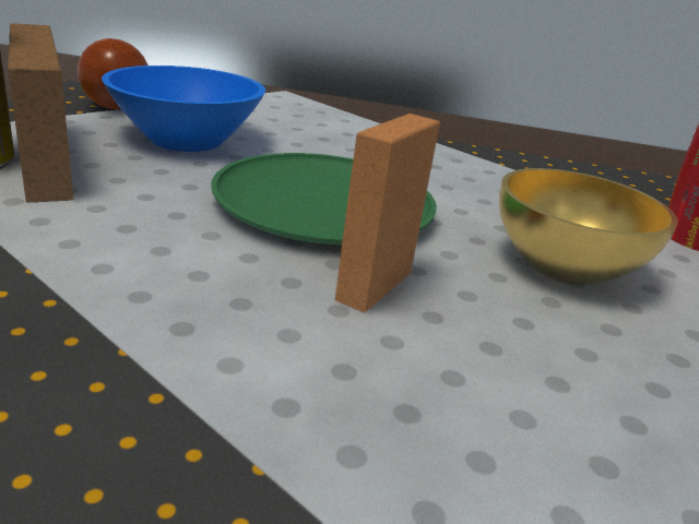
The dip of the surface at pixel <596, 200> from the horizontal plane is 74°.
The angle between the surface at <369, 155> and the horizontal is 90°.
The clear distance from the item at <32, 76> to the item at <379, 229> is 172 millimetres.
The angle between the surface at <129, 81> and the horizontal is 60°.
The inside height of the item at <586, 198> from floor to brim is 37 millimetres.
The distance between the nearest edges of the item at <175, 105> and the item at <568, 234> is 188 millimetres.
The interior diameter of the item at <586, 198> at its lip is 86 millimetres.
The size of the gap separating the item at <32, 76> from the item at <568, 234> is 238 millimetres.
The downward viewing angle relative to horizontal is 28°.
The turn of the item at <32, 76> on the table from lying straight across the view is 65°.
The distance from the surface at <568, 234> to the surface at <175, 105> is 260 millimetres.
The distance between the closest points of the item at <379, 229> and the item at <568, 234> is 50 millimetres.
